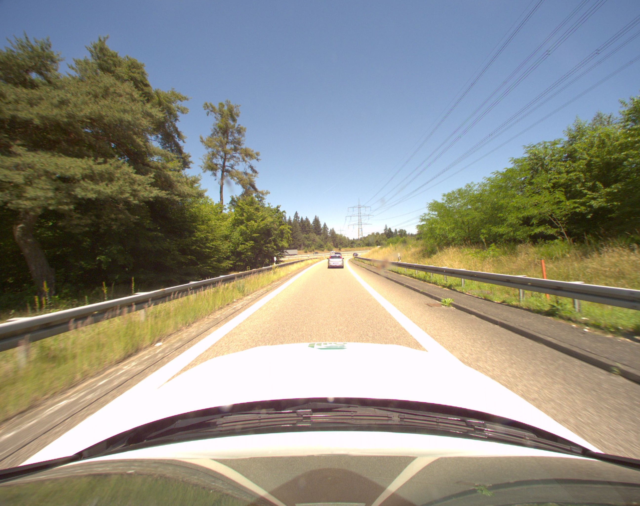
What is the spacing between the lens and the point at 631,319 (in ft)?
12.4

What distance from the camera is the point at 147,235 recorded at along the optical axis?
35.3 feet

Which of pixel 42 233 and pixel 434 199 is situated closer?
pixel 42 233

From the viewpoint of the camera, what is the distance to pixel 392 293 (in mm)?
9042

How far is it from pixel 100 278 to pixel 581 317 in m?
16.1

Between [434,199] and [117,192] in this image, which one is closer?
[117,192]

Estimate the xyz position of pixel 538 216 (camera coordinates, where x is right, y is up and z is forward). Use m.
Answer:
(12.04, 1.95, 13.44)

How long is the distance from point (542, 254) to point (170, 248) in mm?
16753

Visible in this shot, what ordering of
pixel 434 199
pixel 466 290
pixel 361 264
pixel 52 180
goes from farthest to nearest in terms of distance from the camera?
1. pixel 361 264
2. pixel 434 199
3. pixel 466 290
4. pixel 52 180

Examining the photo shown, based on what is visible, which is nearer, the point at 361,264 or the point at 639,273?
the point at 639,273

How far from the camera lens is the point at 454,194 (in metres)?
20.7

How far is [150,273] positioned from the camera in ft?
39.8

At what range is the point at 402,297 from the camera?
8324mm

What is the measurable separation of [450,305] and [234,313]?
5.93 meters

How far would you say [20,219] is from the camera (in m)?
7.71

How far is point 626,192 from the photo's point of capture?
10877 mm

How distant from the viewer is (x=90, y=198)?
6121mm

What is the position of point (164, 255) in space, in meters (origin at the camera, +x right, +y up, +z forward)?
(-7.95, -0.21, 11.92)

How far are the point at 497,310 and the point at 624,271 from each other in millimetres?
4691

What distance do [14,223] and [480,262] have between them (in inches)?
757

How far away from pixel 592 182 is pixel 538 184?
6.75 ft

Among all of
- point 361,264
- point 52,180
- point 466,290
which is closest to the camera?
point 52,180

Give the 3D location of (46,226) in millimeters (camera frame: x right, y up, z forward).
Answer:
(-10658, 944, 9185)
